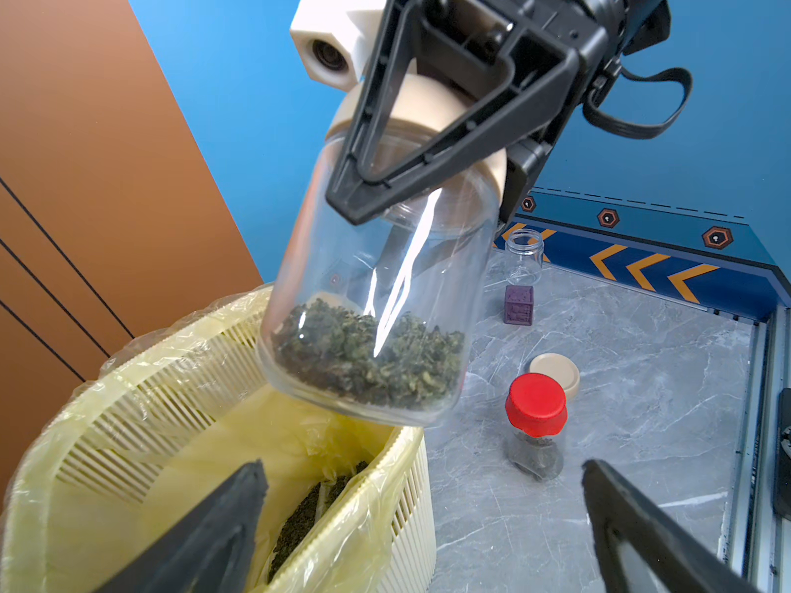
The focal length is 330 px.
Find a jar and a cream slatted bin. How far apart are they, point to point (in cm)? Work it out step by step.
Jar: at (537, 410), depth ≈ 37.8 cm
Cream slatted bin: at (164, 390), depth ≈ 30.2 cm
Offset across the image ≈ 36.7 cm
Depth offset = 37.8 - 30.2 = 7.6 cm
Straight-line distance = √(offset across the image² + depth offset²) = √(36.7² + 7.6²) = 37.5 cm
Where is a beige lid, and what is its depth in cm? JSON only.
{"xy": [428, 105], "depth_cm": 11.1}
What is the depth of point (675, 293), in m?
0.725
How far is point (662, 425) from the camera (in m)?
0.483
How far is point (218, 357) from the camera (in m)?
0.325
